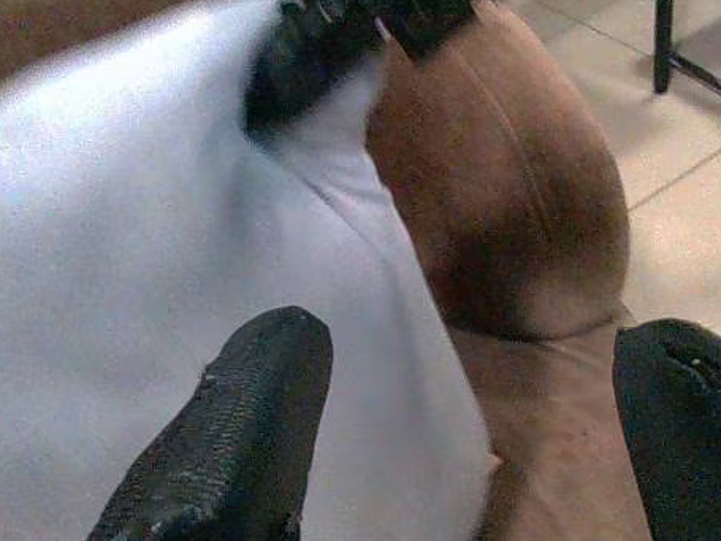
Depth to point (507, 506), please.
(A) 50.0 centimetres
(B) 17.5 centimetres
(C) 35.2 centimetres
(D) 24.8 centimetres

(A)

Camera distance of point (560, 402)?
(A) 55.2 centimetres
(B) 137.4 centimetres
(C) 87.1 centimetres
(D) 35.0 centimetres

(A)

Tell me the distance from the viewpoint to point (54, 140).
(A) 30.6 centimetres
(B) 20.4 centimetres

(B)

